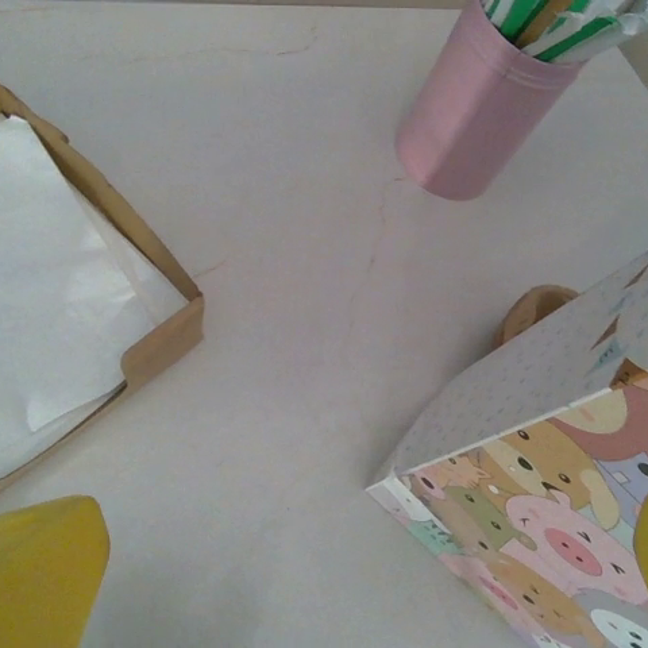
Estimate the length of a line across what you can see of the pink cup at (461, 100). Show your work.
Physical size ≈ 9.6 cm
Edge pixels: (427, 79), (525, 139)
Apparent size = √((525 − 427)² + (139 − 79)²) = 115 px
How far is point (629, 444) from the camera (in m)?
0.164
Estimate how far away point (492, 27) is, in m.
0.370
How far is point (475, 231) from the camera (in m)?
0.498
